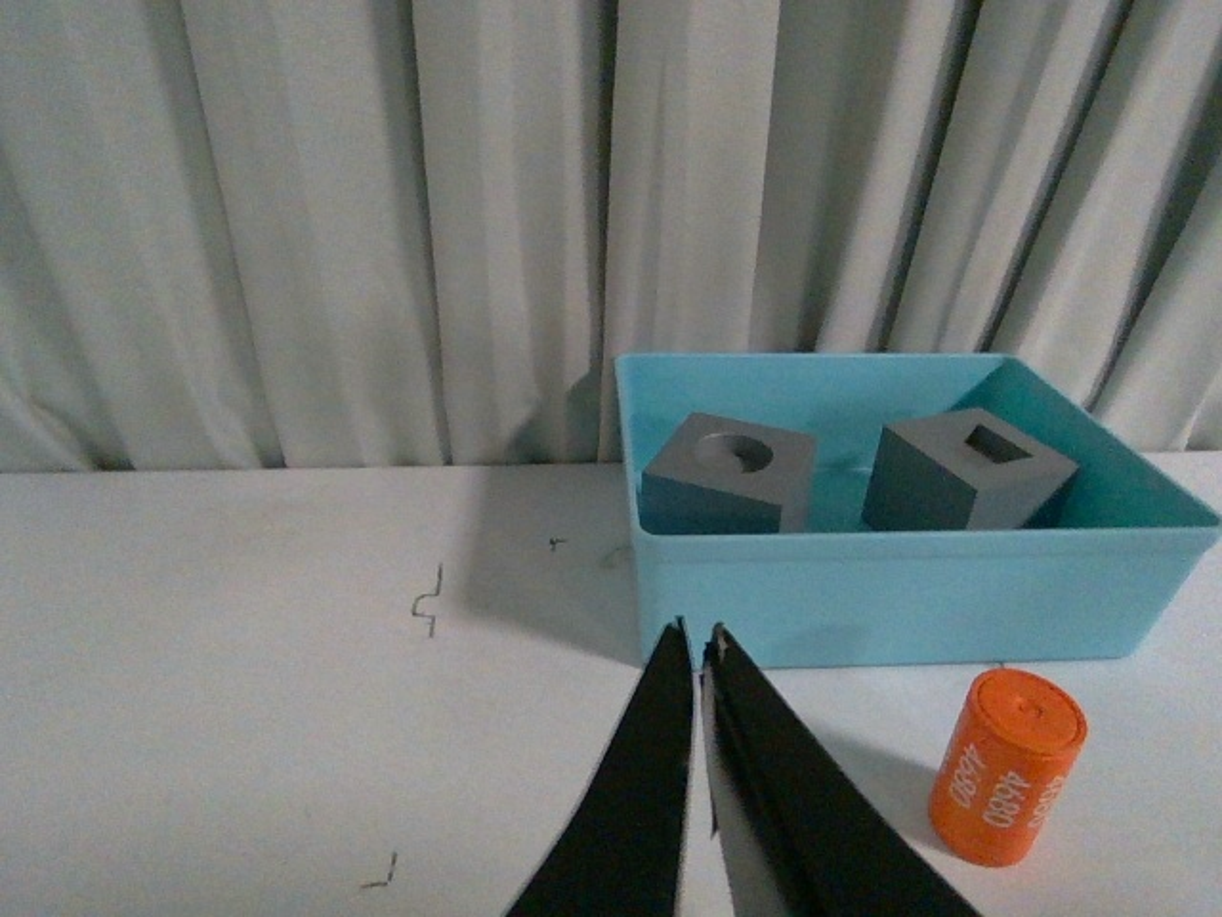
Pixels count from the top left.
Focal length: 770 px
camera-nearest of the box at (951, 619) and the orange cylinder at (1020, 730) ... The orange cylinder.
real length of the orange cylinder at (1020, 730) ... 3.5 in.
